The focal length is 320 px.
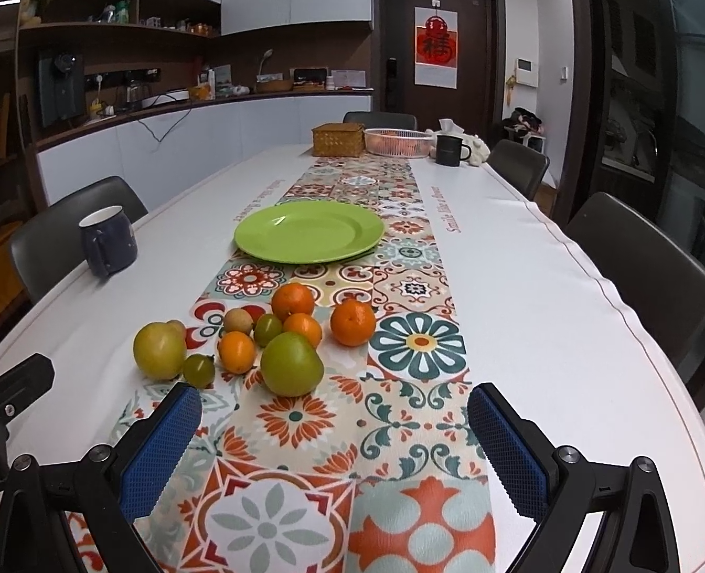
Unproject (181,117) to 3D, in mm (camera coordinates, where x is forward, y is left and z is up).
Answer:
(1270, 827, 838)

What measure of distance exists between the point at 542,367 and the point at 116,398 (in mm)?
396

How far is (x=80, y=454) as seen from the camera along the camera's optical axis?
163mm

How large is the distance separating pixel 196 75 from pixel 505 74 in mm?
2299

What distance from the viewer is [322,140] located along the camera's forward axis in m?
0.988

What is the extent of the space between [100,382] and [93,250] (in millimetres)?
210

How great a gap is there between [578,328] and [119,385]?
1.610 feet

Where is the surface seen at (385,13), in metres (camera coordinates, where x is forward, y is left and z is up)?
(1.796, -0.283, 2.061)

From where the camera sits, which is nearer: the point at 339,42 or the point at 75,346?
the point at 75,346

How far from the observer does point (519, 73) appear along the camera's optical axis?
176.3 cm

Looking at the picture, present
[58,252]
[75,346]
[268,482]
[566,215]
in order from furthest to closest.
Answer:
[566,215], [58,252], [75,346], [268,482]

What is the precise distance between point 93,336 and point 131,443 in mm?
320

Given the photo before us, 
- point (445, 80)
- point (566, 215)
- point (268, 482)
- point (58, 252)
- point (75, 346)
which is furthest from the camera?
point (445, 80)

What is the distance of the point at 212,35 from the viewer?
5.199 ft

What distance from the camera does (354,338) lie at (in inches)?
10.82

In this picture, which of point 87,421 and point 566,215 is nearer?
point 87,421

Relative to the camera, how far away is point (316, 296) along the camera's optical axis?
0.356 meters

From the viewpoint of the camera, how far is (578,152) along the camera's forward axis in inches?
58.66

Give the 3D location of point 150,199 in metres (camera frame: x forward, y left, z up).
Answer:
(1.180, 0.880, 0.387)

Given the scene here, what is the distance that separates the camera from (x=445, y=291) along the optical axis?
0.369 meters

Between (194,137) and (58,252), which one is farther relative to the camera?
(194,137)

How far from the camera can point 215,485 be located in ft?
0.564

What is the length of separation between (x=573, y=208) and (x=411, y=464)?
6.989 feet
